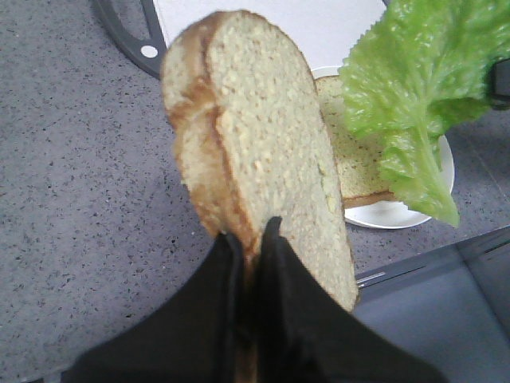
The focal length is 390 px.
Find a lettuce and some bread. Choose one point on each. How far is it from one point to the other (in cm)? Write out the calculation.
Lettuce: at (413, 75), depth ≈ 25.4 cm
Bread: at (356, 155), depth ≈ 35.7 cm
Difference across the image ≈ 4.7 cm
Depth difference = 35.7 - 25.4 = 10.3 cm
Distance = sqrt(difference across the image^2 + depth difference^2) = sqrt(4.7^2 + 10.3^2) = 11.3 cm
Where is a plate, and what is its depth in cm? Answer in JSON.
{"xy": [383, 215], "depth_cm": 35.3}
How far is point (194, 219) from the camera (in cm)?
31.1
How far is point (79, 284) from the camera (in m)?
0.266
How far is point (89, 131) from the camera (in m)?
0.325
